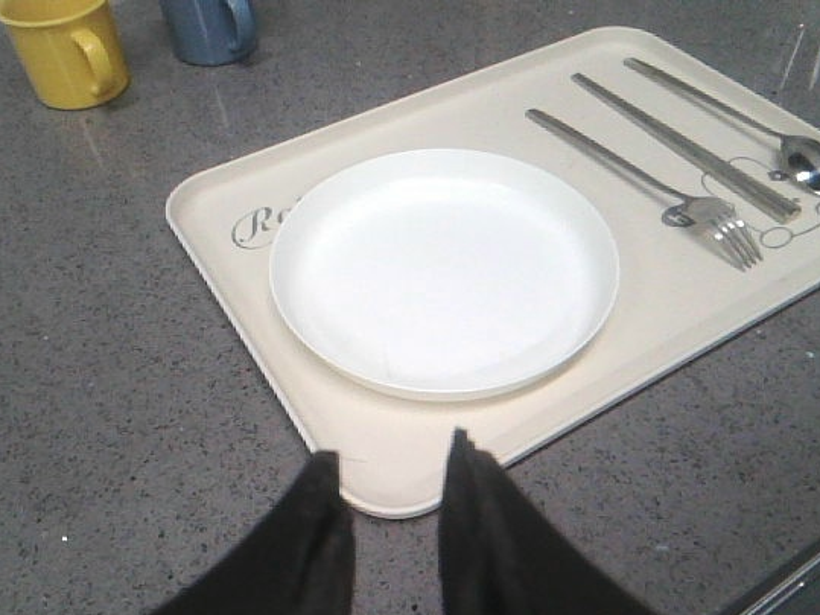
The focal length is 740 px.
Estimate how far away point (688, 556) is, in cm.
30.0
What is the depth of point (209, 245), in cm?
42.9
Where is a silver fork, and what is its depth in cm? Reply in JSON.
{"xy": [708, 212], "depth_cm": 42.8}
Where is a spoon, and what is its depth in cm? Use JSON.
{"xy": [808, 160], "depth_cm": 45.1}
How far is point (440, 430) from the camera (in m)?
0.342
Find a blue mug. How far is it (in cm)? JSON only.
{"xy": [213, 31], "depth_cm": 53.9}
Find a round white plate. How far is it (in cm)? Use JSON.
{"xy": [443, 274], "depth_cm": 40.5}
